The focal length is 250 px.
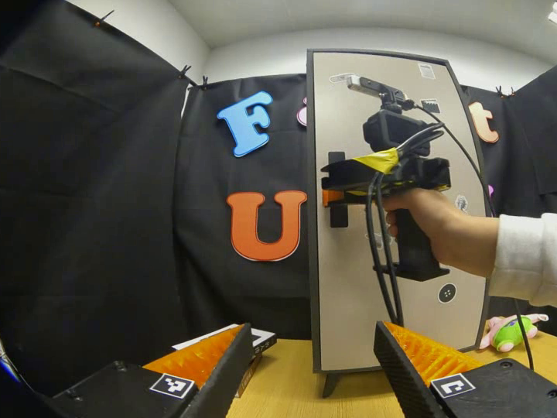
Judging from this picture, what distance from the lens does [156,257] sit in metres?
0.861

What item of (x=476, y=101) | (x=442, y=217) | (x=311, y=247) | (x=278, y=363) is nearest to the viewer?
(x=442, y=217)

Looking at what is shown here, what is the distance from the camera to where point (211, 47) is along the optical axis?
1846mm

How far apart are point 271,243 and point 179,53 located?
1.963m

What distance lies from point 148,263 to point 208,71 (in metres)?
1.815

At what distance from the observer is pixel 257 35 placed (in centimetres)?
173.7

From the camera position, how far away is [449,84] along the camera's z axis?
17.17 inches

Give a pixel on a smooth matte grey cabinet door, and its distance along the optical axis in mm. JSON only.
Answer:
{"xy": [342, 277], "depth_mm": 418}

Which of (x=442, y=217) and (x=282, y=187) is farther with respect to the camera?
(x=282, y=187)

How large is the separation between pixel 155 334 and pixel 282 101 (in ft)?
4.149

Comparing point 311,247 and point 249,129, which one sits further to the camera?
point 249,129

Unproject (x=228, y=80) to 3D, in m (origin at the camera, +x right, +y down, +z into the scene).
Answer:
(-0.309, -0.809, 1.197)

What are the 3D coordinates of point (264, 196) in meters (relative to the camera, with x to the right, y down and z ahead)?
(-0.055, -0.055, 0.935)

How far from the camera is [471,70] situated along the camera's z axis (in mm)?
1148

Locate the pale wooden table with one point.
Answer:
(353,416)

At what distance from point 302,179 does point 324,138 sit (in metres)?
0.468

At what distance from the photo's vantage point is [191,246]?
94.1 cm

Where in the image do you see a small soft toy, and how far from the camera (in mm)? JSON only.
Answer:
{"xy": [508, 333], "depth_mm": 355}

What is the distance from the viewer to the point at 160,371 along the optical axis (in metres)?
0.081

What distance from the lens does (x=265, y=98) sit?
110.6cm

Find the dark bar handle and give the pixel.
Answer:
(338, 207)
